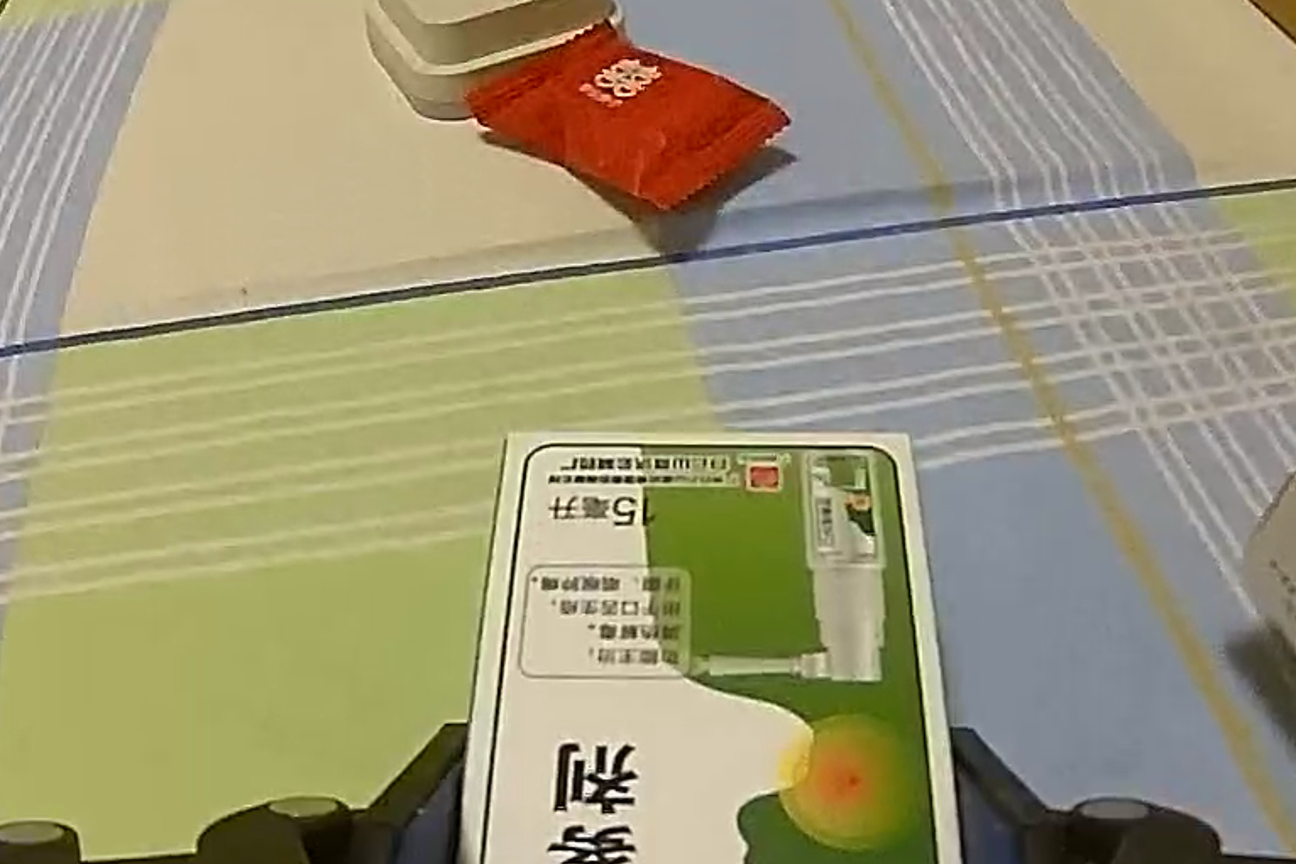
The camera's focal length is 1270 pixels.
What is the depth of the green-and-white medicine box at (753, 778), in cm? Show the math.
True size ≈ 5.2 cm
Edges: (466, 785), (952, 774)
Size in the image = √((952 − 466)² + (785 − 774)²) = 486 px
Distance = focal length × true size / size in the image = 1270 × 5.2 / 486 = 13.6 cm
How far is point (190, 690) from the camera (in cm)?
20.7
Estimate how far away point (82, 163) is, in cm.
31.4
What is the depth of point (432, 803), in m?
0.123
